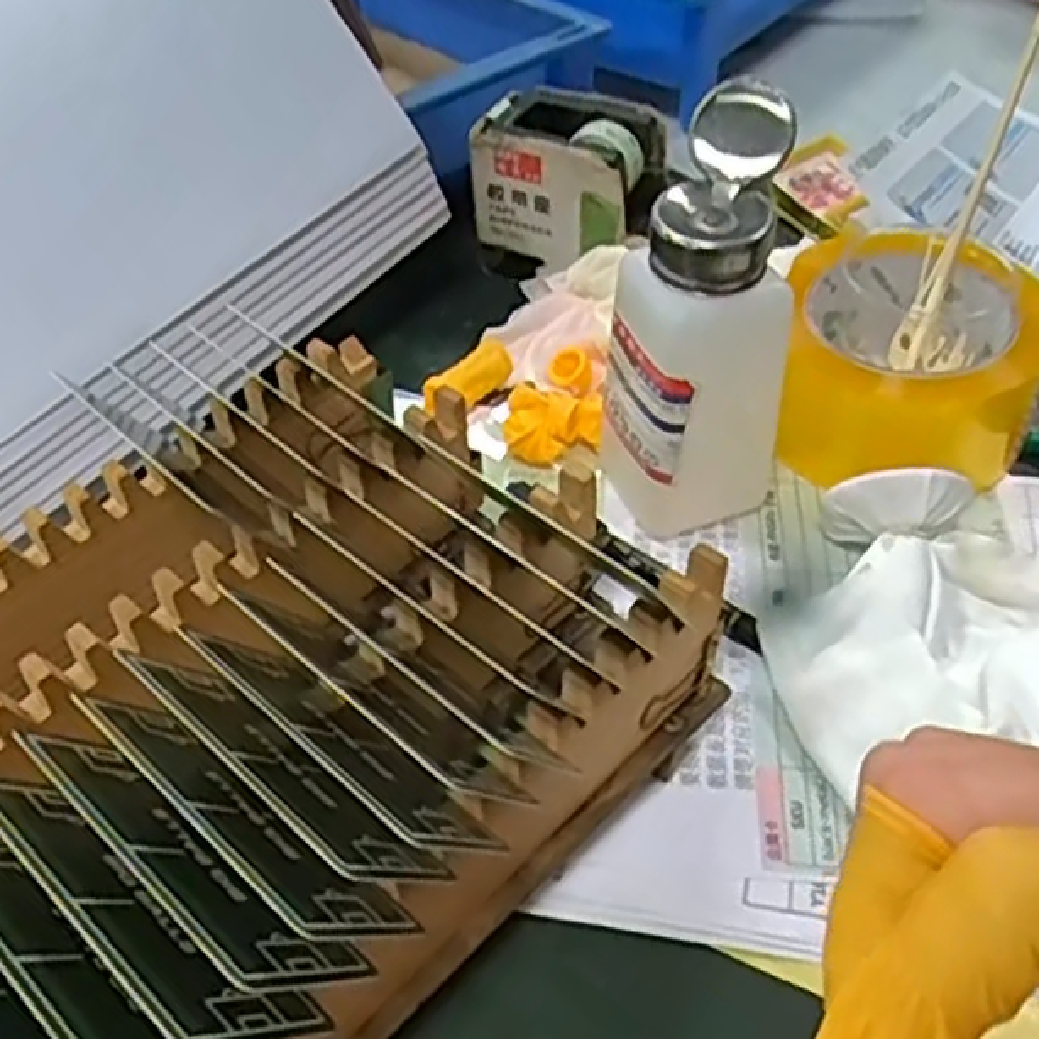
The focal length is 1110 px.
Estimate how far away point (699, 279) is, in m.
0.357
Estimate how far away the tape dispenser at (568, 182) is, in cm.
53.0
